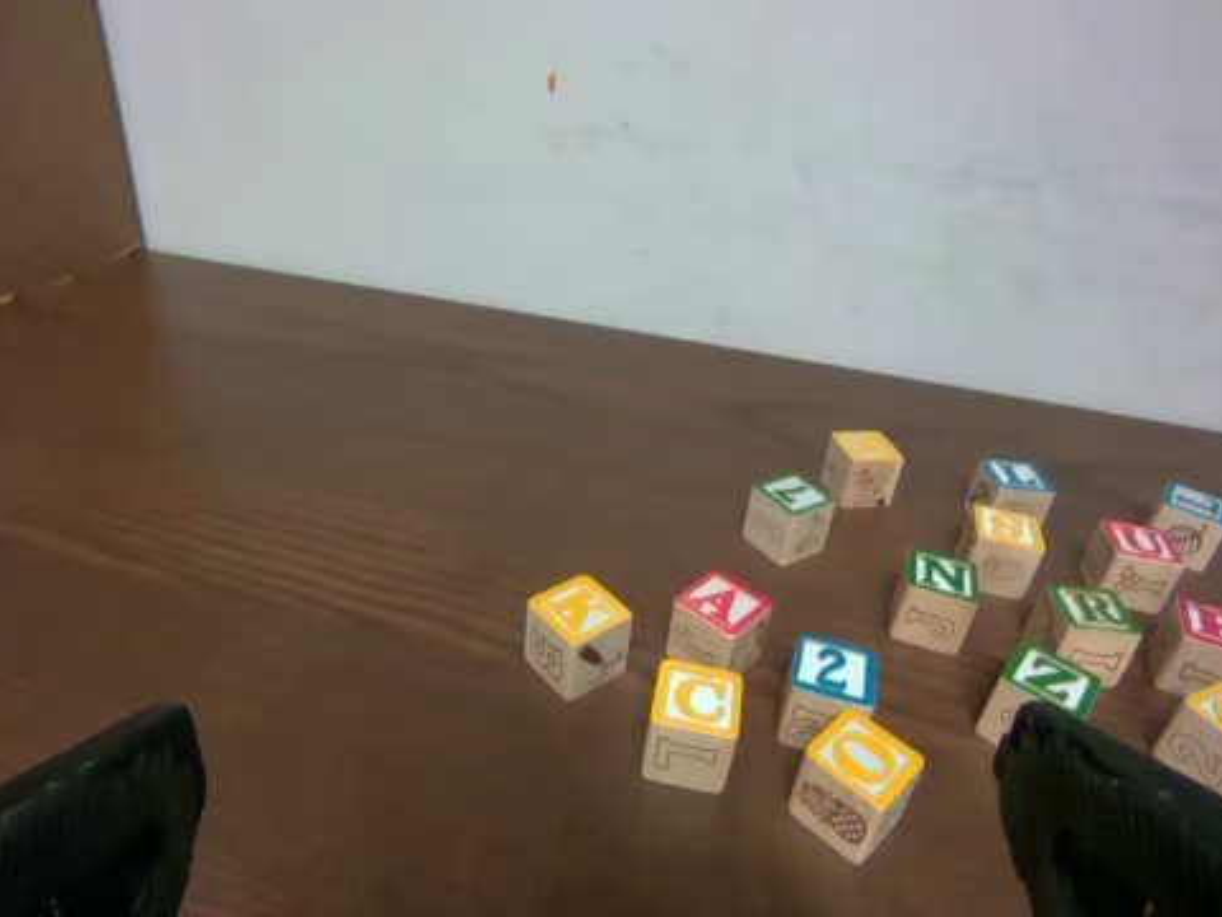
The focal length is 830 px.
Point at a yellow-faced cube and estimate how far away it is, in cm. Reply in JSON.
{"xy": [861, 469], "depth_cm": 43.3}
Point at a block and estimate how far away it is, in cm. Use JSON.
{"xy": [861, 765], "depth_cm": 26.5}
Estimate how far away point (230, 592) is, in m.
0.352
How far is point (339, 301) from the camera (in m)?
0.639
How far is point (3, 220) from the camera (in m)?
0.581
